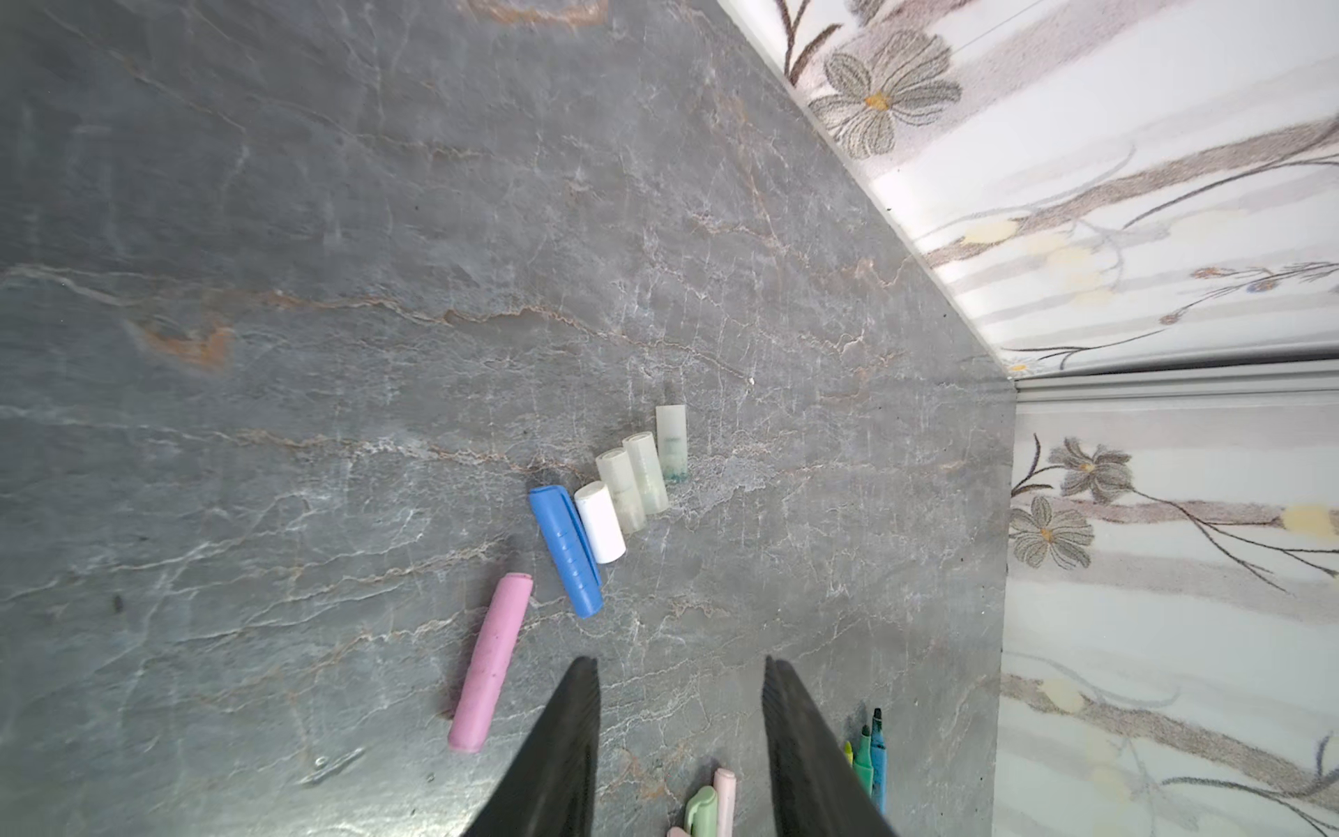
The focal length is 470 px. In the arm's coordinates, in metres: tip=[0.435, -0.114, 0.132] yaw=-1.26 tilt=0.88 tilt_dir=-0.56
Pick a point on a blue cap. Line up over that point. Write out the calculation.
Blue cap: at (551, 501)
Where the gripper would land: (469, 569)
Offset right in the picture: about 0.027 m
Offset up in the picture: about 0.023 m
Picture right, in the arm's axes = (cos(yaw), sin(yaw)) = (cos(-1.26), sin(-1.26)) = (0.306, -0.952)
Picture up, in the arm's axes = (-sin(yaw), cos(yaw)) = (0.952, 0.306)
Move = offset right * picture right + offset up * picture up = 0.027 * (0.306, -0.952) + 0.023 * (0.952, 0.306) = (0.030, -0.019) m
Goal = tip + move = (0.435, -0.114) + (0.030, -0.019) = (0.465, -0.133) m
Distance to move = sqrt(0.030^2 + (-0.019)^2) = 0.036 m
Lined up to begin with (within 0.02 m)? 0.036 >= 0.02, so no
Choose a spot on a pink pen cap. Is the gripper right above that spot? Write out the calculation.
Pink pen cap: at (490, 660)
Where the gripper would land: (469, 569)
Offset right in the picture: about 0.004 m
Offset up in the picture: about -0.030 m
Picture right, in the arm's axes = (cos(yaw), sin(yaw)) = (cos(-1.26), sin(-1.26)) = (0.306, -0.952)
Picture up, in the arm's axes = (-sin(yaw), cos(yaw)) = (0.952, 0.306)
Move = offset right * picture right + offset up * picture up = 0.004 * (0.306, -0.952) + (-0.030) * (0.952, 0.306) = (-0.027, -0.013) m
Goal = tip + move = (0.435, -0.114) + (-0.027, -0.013) = (0.408, -0.127) m
Distance to move = sqrt((-0.027)^2 + (-0.013)^2) = 0.030 m
Lined up (within 0.02 m)? 0.030 >= 0.02, so no
